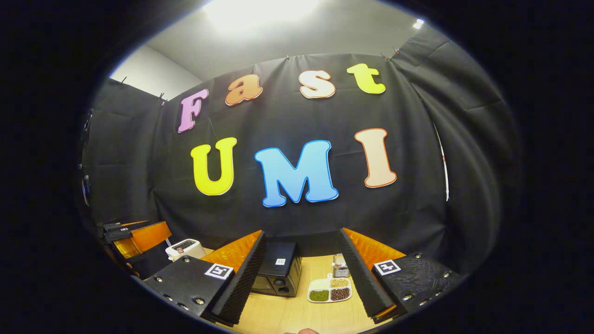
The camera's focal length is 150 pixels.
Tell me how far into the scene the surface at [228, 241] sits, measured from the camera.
~66.2 centimeters
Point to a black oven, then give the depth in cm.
[279, 271], 33.8 centimeters
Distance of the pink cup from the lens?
not in view
